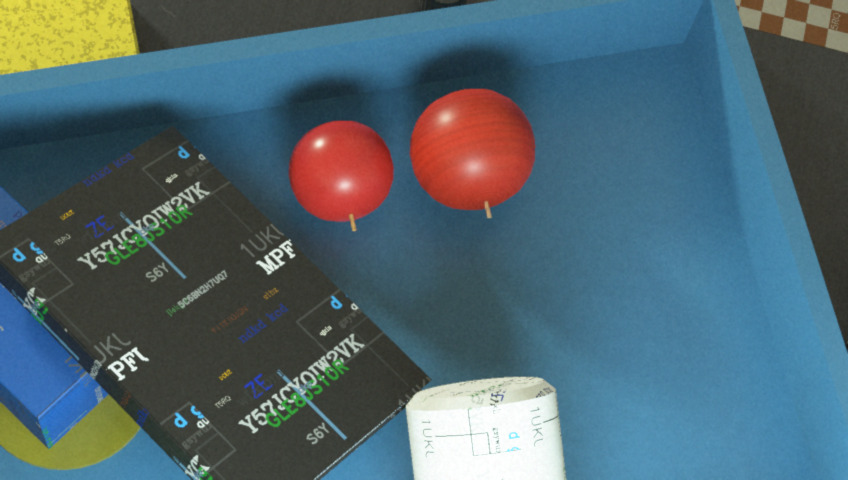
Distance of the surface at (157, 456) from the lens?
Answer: 1.073 metres
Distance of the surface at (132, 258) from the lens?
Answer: 1.037 metres
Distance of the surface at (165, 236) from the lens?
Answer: 1.054 metres
